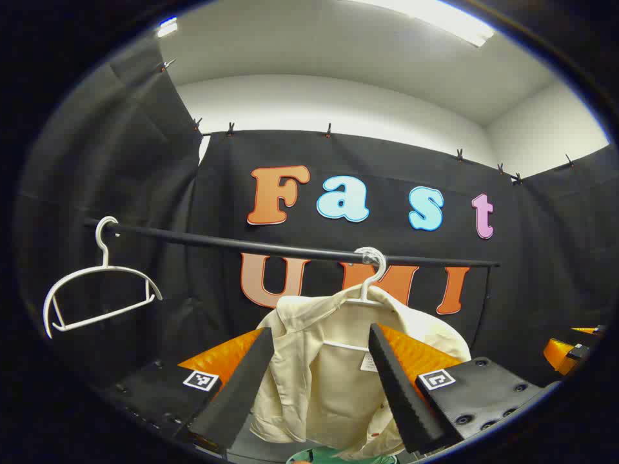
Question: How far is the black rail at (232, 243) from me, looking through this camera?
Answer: 10.1 inches.

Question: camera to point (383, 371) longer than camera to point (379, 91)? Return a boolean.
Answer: False

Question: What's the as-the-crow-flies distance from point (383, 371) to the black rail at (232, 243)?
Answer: 9.2 inches.

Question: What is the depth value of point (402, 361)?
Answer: 3.4 inches.

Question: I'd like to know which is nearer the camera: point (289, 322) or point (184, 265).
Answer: Point (289, 322).

